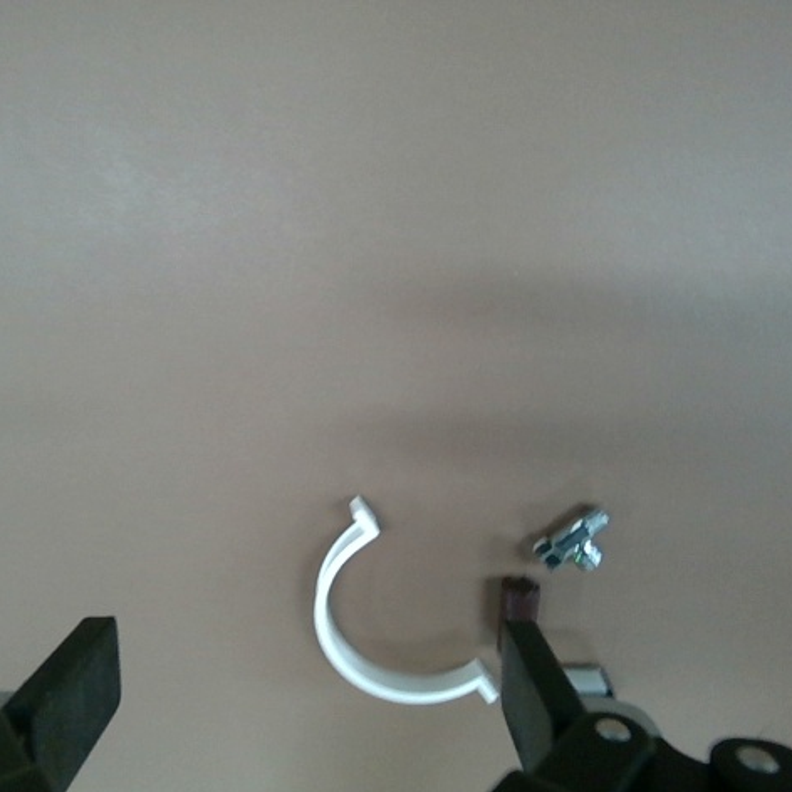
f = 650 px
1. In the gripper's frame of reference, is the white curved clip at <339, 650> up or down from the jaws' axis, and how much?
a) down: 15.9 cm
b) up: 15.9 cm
a
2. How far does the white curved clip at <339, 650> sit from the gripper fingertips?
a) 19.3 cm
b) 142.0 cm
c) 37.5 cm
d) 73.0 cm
c
